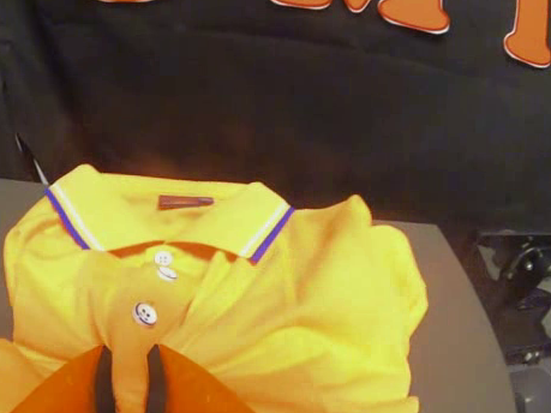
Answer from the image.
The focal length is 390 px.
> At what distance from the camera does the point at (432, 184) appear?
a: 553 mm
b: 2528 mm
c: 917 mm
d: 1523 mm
c
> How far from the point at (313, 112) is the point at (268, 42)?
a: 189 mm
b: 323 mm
a
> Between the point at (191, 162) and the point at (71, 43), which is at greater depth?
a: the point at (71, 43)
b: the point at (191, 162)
b
